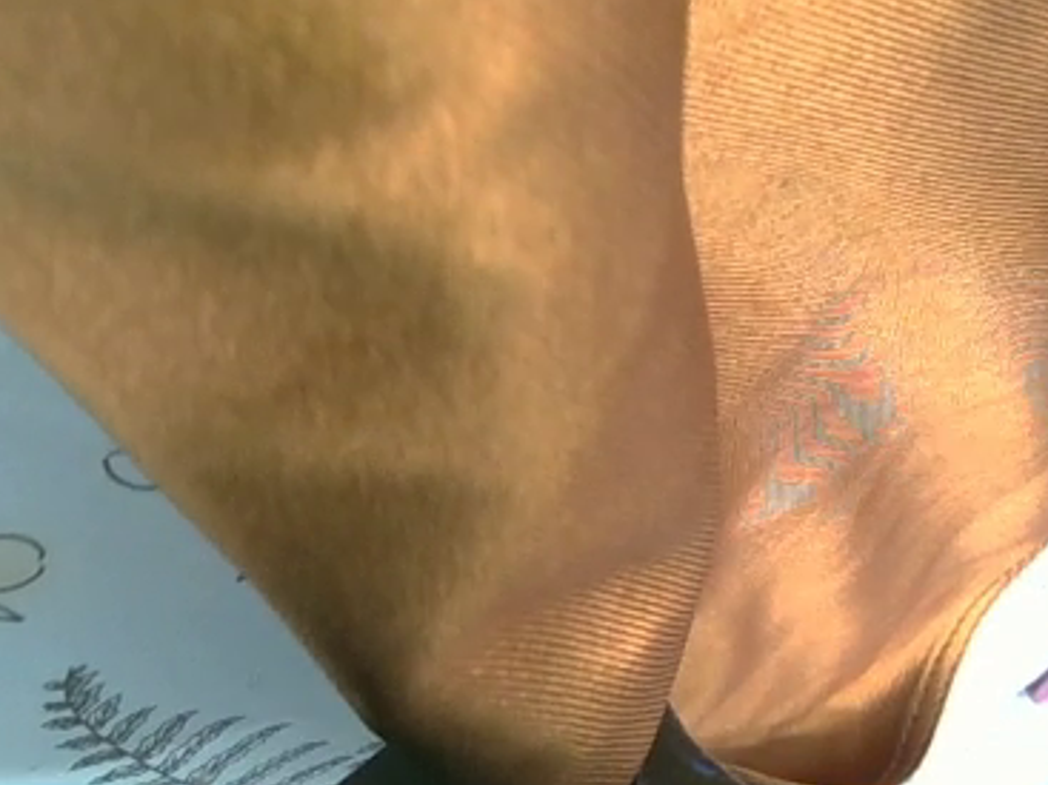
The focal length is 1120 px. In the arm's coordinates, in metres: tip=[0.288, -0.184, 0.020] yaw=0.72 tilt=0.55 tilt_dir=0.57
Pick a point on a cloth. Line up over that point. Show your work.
Cloth: pixel (484, 164)
Going straight down, the gripper lands at: (533, 632)
Gap right in the image ~ -0.006 m
Gap up in the image ~ 0.083 m
Image right, in the arm's axes = (cos(yaw), sin(yaw)) = (cos(0.72), sin(0.72)) = (0.752, 0.659)
Image up, in the arm's axes = (-sin(yaw), cos(yaw)) = (-0.659, 0.752)
Move = gap right * image right + gap up * image up = -0.006 * (0.752, 0.659) + 0.083 * (-0.659, 0.752) = (-0.059, 0.058) m
Goal = tip + move = (0.288, -0.184) + (-0.059, 0.058) = (0.229, -0.126) m
Length of the move = sqrt((-0.059)**2 + 0.058**2) = 0.083 m
Lined up before moving (within 0.02 m)? 0.083 >= 0.02, so no
